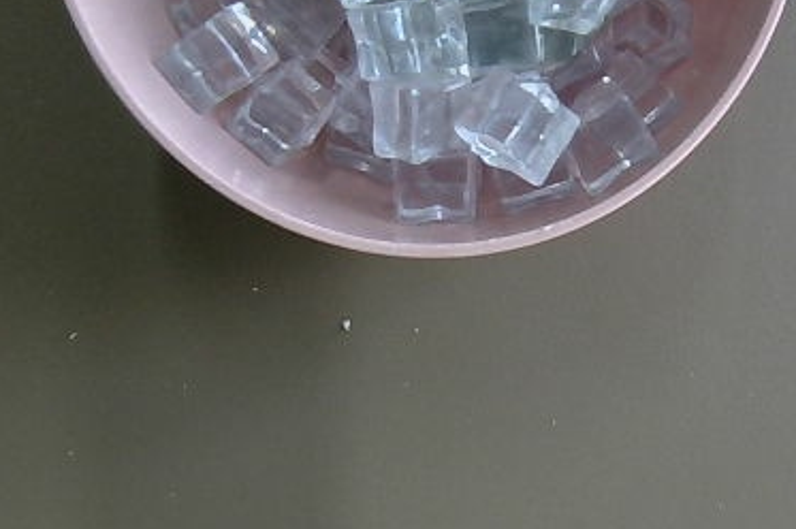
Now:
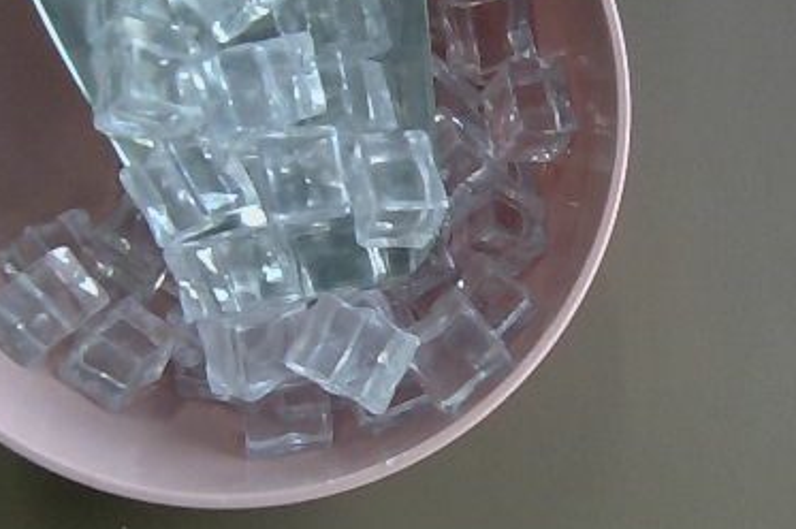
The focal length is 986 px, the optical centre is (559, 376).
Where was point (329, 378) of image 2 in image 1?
[500, 146]
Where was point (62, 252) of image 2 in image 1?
[239, 8]
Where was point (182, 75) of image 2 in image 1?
out of view
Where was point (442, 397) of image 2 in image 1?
[586, 182]
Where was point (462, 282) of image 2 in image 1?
[607, 77]
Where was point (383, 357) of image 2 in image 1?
[544, 134]
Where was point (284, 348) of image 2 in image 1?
[447, 119]
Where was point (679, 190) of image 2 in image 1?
out of view
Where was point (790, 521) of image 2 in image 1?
out of view
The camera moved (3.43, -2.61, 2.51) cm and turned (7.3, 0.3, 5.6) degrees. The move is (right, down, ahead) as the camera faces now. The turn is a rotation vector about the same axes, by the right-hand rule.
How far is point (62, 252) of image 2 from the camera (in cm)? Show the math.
Same point in image 1: (239, 8)
Lens distortion: small
Corrected for the turn = (239, 8) rotated by (-7.3, -0.3, -5.6) degrees = (218, 176)
Parallax in x = 218 − 62 = 156 px
Pixels from centre = 218 − 559 = -341 px
Depth = (focal length × move right − pixels from centre × move ahead) / parallax = (986 × 3.43 − (-341) × 2.51) / 156 = (3381.98 − (-855.91)) / 156 = 4237.89 / 156 = 27.2 cm
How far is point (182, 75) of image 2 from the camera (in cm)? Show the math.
Same point in image 1: out of view, so can't triangulate
Estimated depth ≈ 24.7 cm
